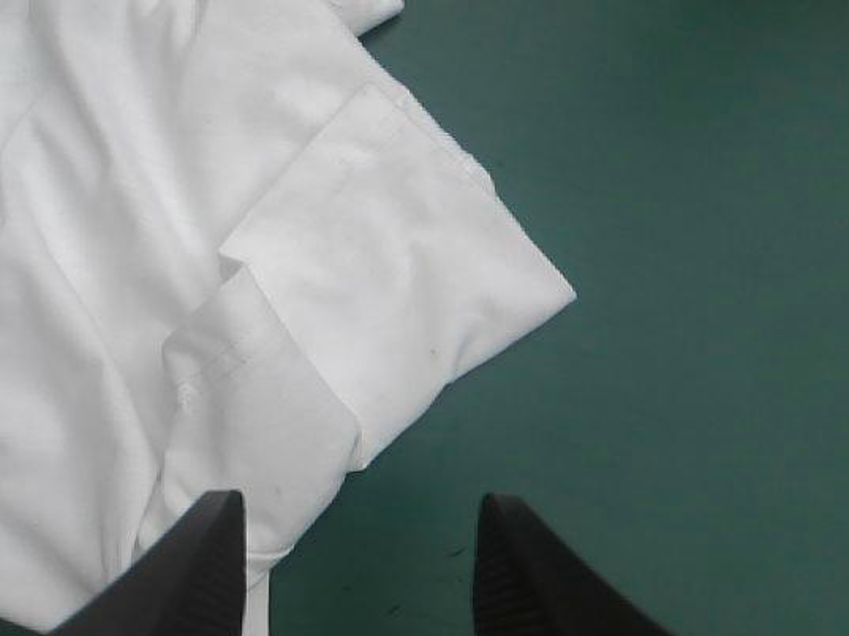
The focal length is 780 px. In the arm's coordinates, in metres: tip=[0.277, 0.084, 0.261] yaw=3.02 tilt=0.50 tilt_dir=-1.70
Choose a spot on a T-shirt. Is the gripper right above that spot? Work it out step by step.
T-shirt: at (173, 257)
Going straight down, the gripper lands at: (351, 489)
Error right in the image ≈ -0.072 m
Error up in the image ≈ 0.088 m
Image right, in the arm's axes = (cos(yaw), sin(yaw)) = (cos(3.02), sin(3.02)) = (-0.993, 0.121)
Image up, in the arm's axes = (-sin(yaw), cos(yaw)) = (-0.121, -0.993)
Move = error right × image right + error up × image up = -0.072 × (-0.993, 0.121) + 0.088 × (-0.121, -0.993) = (0.061, -0.096) m
Goal = tip + move = (0.277, 0.084) + (0.061, -0.096) = (0.338, -0.012) m
Length of the move = √(0.061² + (-0.096)²) = 0.114 m
Lined up (within 0.02 m)? 0.114 ≥ 0.02, so no
